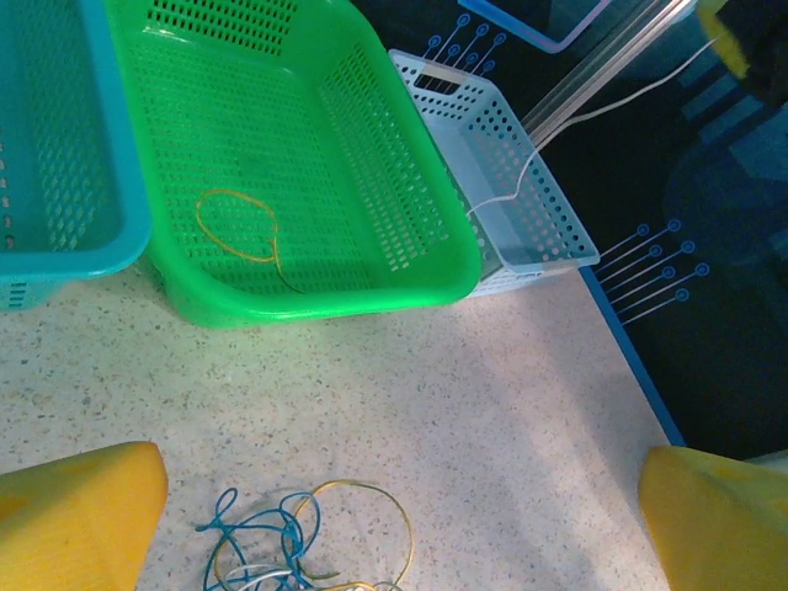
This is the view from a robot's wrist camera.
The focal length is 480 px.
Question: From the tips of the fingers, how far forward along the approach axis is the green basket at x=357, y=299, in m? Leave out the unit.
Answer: 0.200

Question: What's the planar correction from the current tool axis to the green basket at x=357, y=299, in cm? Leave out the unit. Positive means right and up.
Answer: (-2.8, -6.7)

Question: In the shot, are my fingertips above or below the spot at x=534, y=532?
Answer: above

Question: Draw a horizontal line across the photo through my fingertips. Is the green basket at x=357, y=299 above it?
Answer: yes

